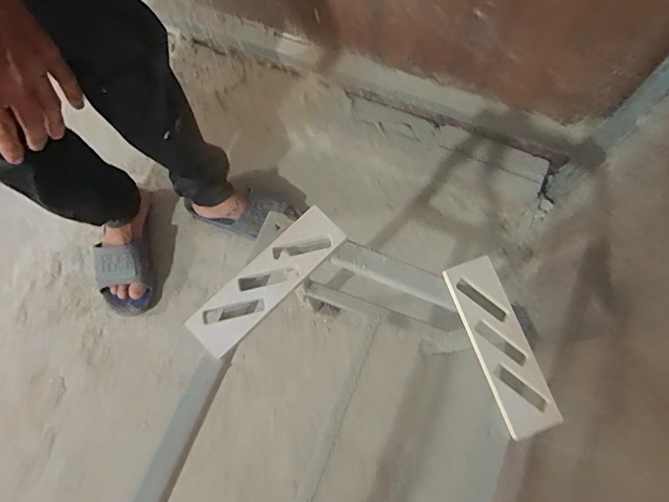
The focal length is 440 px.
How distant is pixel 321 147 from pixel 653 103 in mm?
578

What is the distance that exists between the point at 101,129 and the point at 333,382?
2.232 feet

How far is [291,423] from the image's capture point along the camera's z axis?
785 millimetres

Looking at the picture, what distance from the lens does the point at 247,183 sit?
0.920 meters

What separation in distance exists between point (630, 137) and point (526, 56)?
18.1cm

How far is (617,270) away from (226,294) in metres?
0.408

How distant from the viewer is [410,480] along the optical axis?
746mm

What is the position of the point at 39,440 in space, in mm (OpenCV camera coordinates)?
(-512, 331, 812)

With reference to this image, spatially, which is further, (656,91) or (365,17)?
(365,17)

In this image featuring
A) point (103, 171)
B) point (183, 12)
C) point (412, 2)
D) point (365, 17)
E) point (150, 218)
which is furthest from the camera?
point (150, 218)

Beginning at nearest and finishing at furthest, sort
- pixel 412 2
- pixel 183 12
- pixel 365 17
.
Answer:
1. pixel 412 2
2. pixel 365 17
3. pixel 183 12

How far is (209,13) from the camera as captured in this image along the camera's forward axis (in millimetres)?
814

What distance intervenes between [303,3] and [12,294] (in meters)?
0.760

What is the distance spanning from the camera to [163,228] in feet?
2.999

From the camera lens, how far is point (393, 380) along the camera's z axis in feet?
2.589

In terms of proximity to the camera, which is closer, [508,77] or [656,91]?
[656,91]

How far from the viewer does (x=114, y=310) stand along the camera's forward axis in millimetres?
848

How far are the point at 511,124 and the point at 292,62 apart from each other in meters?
0.406

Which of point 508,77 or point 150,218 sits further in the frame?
point 150,218

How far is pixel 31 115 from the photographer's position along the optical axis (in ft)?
1.376

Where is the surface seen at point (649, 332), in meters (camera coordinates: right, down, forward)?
(0.276, 0.071, 0.363)

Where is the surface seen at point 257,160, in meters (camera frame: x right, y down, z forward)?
(-0.154, -0.184, 0.910)

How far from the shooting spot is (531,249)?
0.787 metres
